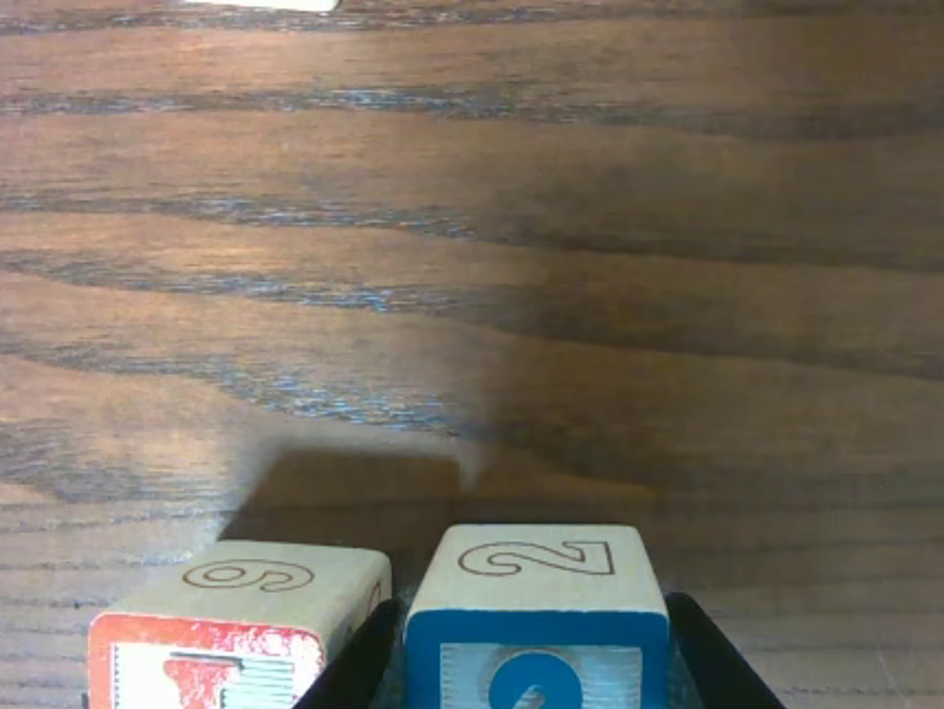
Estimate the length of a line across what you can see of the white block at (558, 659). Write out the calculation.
Actual span ~ 2.8 cm
Opposite edges: (408, 659), (665, 659)
Apparent span = 665 - 408 = 257 px
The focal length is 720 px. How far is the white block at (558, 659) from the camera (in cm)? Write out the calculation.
Distance from the camera = focal length * actual span / apparent span = 720 * 2.8 / 257 = 7.8 cm
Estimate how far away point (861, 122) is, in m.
0.10
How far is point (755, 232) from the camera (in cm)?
10.4
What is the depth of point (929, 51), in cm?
10.0
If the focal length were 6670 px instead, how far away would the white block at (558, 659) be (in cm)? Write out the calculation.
Distance from the camera = focal length * actual span / apparent span = 6670 * 2.8 / 257 = 72.7 cm
